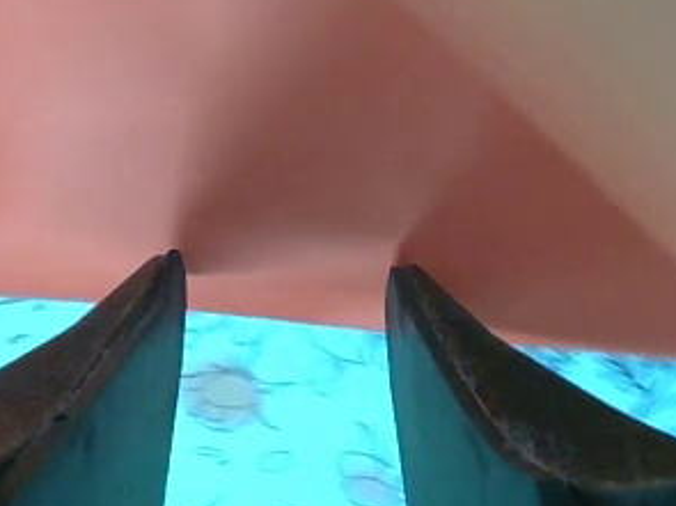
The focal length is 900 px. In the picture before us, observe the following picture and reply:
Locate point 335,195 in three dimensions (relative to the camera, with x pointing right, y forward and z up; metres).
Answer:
(0.000, 0.147, 0.010)

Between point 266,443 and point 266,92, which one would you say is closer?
point 266,92

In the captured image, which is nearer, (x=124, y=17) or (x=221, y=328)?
(x=124, y=17)

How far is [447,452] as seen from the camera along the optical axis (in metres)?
0.092

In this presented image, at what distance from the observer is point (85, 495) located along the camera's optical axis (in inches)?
3.19

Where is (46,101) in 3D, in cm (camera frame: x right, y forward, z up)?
(-4.8, 14.5, 2.5)

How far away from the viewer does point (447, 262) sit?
15.0 cm

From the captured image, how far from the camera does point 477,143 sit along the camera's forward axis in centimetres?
13.7

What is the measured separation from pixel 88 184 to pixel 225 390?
58 mm

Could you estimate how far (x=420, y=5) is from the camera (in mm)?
127

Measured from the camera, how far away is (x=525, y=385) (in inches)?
3.76

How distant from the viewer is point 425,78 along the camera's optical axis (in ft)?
0.435

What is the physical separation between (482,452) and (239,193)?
8.3 cm

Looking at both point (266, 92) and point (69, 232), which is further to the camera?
point (69, 232)

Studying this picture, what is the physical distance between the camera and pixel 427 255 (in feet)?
0.493

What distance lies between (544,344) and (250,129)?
0.210ft

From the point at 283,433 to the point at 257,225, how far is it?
0.060 m

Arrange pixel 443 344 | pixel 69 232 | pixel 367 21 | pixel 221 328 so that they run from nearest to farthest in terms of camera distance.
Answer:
pixel 443 344 → pixel 367 21 → pixel 69 232 → pixel 221 328

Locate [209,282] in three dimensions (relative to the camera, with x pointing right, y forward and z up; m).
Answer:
(-0.023, 0.164, -0.005)

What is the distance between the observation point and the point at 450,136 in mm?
137

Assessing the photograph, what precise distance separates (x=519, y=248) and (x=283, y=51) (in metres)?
0.049

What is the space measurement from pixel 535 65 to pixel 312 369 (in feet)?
0.264

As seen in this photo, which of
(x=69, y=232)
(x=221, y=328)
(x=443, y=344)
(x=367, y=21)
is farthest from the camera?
(x=221, y=328)
